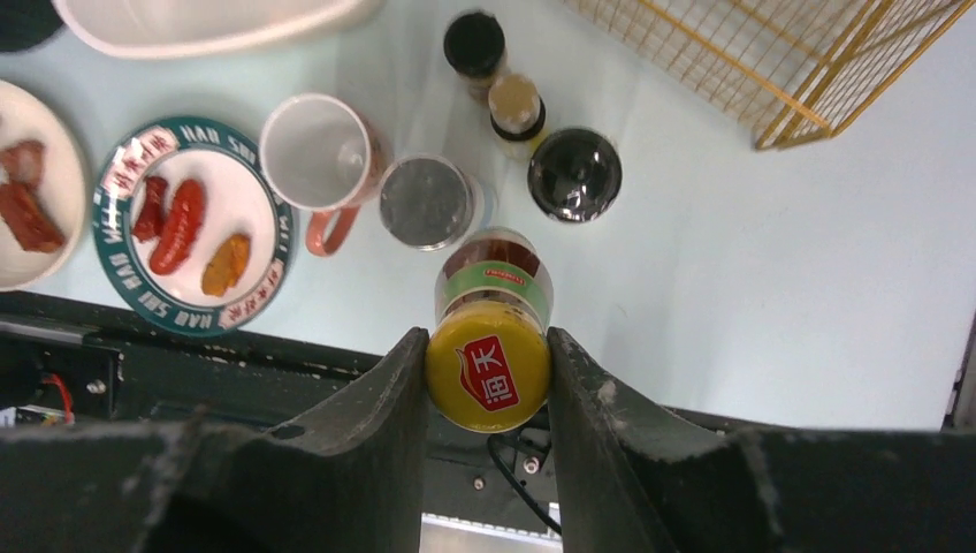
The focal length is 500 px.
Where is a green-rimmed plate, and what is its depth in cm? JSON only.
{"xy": [181, 149], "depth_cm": 45.5}
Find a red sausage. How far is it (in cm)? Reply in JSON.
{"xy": [181, 227], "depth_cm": 44.4}
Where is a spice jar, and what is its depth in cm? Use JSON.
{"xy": [486, 371], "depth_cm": 12.3}
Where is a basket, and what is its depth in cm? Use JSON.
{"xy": [791, 62], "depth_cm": 39.6}
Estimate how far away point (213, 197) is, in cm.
46.1
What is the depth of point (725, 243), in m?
0.42
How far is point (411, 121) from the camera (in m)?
0.44
